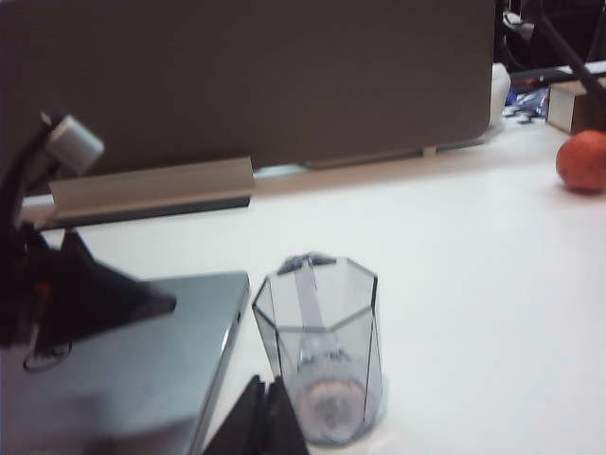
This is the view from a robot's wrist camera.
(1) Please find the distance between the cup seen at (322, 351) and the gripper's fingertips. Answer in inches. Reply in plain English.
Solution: Around 6.9 inches to the cup seen at (322, 351).
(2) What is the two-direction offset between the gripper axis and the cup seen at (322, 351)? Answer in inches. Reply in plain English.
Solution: It's 0.6 inches to the right and 4.8 inches down in the gripper's frame.
